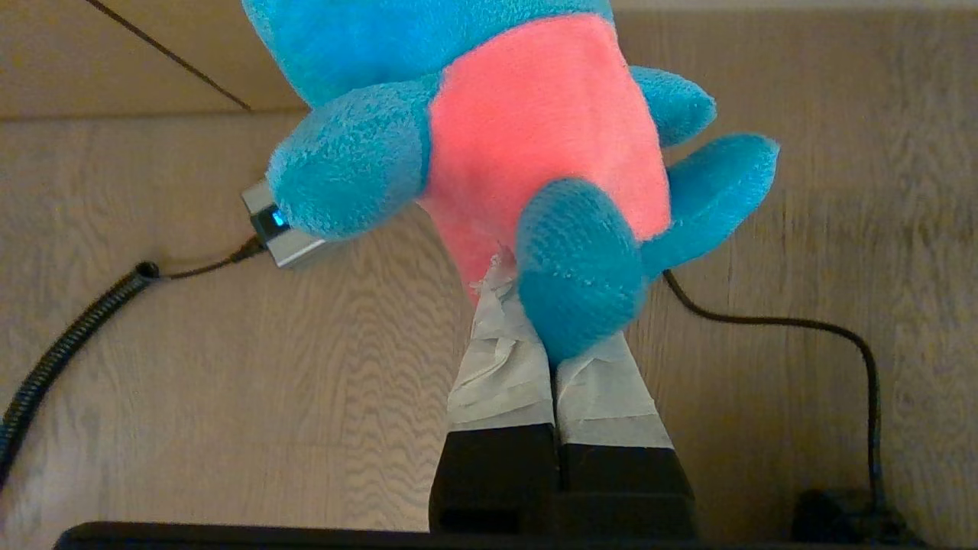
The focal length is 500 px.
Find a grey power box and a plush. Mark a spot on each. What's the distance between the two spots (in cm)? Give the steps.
Grey power box: pixel (293, 245), depth ≈ 56.4 cm
Plush: pixel (487, 117), depth ≈ 12.5 cm
Offset in the image plane ≈ 22.1 cm
Depth offset = 56.4 - 12.5 = 43.9 cm
Straight-line distance = √(offset in the image plane² + depth offset²) = √(22.1² + 43.9²) = 49.1 cm
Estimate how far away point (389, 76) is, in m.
0.134
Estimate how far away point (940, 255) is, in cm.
58.2
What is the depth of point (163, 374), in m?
0.626
